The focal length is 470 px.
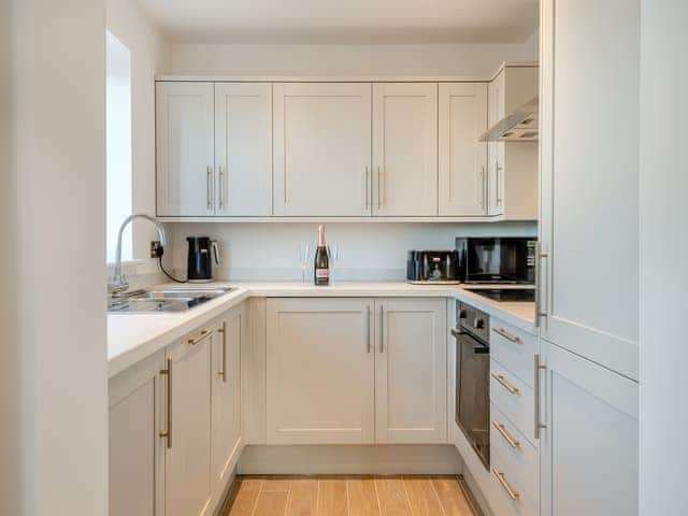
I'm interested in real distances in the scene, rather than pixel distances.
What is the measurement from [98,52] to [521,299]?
1.77 m

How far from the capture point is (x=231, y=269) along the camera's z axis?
3.00m

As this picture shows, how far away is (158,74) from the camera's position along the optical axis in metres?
2.72

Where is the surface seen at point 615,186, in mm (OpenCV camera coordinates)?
(581, -153, 1003)

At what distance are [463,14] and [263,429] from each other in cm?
247

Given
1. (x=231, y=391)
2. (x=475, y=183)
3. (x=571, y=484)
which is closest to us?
(x=571, y=484)

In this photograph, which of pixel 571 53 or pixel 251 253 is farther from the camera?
pixel 251 253

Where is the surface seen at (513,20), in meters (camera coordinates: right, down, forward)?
(0.96, -1.34, 2.65)

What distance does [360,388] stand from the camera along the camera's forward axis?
96.3 inches

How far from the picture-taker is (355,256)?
9.89ft

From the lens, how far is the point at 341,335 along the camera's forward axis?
2439 millimetres

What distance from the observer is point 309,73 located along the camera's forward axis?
2.97m

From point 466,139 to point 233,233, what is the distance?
1.54 metres

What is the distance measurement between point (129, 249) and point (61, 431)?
6.78 feet

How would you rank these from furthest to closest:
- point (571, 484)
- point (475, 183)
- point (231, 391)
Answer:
point (475, 183) → point (231, 391) → point (571, 484)

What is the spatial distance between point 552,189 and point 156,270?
2.23 m

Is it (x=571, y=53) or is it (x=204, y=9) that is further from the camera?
(x=204, y=9)

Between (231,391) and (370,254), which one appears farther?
(370,254)

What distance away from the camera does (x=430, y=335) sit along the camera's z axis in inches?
97.0

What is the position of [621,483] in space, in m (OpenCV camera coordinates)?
(0.58, 0.47, 0.98)

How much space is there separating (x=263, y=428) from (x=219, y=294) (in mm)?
758

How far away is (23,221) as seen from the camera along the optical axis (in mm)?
464

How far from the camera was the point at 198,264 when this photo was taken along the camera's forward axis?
9.30ft
